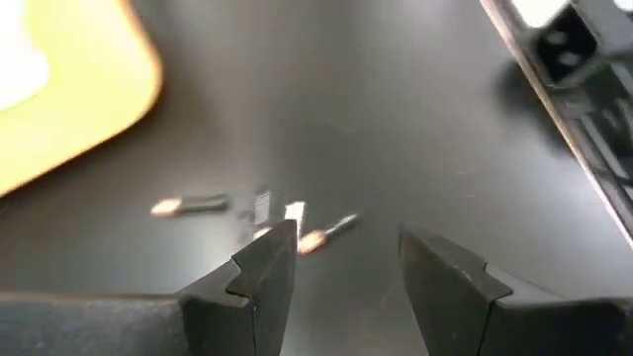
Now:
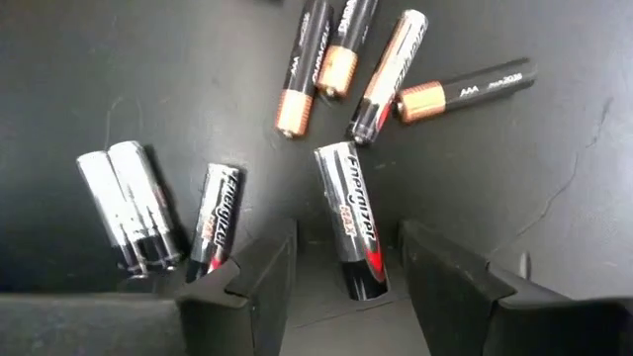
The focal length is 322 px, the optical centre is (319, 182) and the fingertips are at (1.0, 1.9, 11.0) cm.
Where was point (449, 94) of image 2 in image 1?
[321, 234]
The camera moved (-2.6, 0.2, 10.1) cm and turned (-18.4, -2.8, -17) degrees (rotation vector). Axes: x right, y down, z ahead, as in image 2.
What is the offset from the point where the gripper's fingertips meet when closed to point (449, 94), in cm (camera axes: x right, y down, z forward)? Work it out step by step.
Match in image 1: (321, 234)
Lens distortion: small
Corrected for the turn = (321, 234) rotated by (18.4, 2.8, 17) degrees = (337, 132)
Shift in x = 337 − 449 = -112 px
Pixels from centre = 337 − 319 = 18 px
Depth = (focal length × move right − pixels from centre × move ahead) / shift = (322 × (-2.6) − 18 × 10.1) / (-112) = (-837.2 − 181.8) / (-112) = -1019 / (-112) = 9.1 cm
Right of the camera = (x − centre x) × depth / focal length = (449 − 319) × 9.1 / 322 = 3.7 cm
Down from the camera = (y − centre y) × depth / focal length = (94 − 182) × 9.1 / 322 = -2.5 cm
Offset = (right, down, depth) − fingertips = (3.7, -2.5, 9.1) − (1.0, 1.9, 11.0) = (2.7, -4.4, -1.9) cm
Would closing now pinch that exact spot? no
